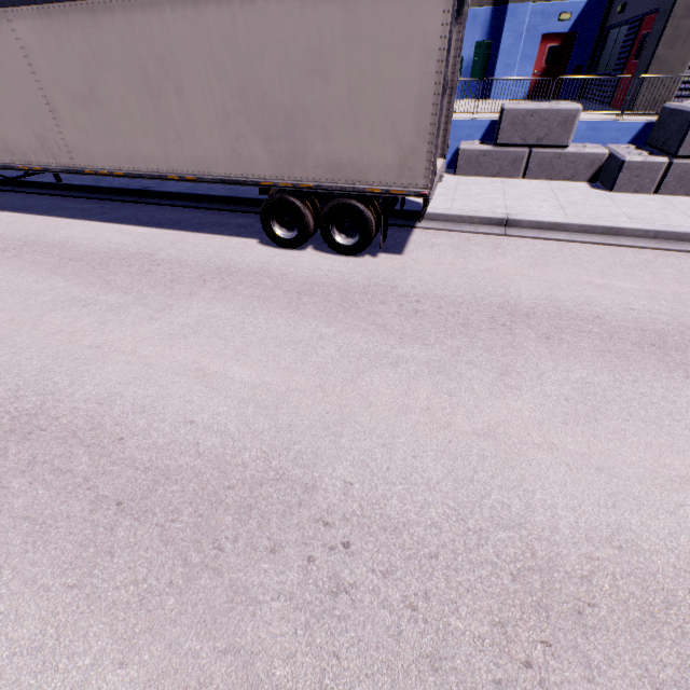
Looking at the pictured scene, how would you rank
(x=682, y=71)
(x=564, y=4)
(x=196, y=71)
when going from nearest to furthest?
1. (x=196, y=71)
2. (x=682, y=71)
3. (x=564, y=4)

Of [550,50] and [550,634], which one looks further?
[550,50]

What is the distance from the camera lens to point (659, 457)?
3193 mm

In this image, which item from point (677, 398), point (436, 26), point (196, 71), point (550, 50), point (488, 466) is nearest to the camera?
point (488, 466)

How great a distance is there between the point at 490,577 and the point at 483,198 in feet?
28.6

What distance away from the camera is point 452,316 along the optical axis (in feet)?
16.7

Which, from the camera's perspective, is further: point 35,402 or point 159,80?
point 159,80

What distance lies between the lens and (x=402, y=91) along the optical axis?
4.96 metres

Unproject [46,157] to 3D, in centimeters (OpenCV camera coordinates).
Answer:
(-656, -412, 759)

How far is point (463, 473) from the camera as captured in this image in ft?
10.2

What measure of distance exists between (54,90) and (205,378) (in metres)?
6.99

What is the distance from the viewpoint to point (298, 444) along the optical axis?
11.1ft

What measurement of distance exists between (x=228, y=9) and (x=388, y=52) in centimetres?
247

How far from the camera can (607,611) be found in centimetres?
229

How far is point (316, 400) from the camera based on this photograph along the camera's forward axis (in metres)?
3.83

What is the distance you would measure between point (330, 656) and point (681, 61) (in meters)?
15.7

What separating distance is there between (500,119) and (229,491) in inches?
452

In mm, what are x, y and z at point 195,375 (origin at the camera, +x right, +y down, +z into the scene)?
(-1809, 372, 4180)

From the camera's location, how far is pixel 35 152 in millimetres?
7602

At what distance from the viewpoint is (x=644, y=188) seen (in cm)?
884

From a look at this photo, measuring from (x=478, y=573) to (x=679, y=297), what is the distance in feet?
18.8

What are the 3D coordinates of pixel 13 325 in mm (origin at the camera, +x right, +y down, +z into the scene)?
(-4917, -296, 5117)

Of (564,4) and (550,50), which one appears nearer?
(564,4)
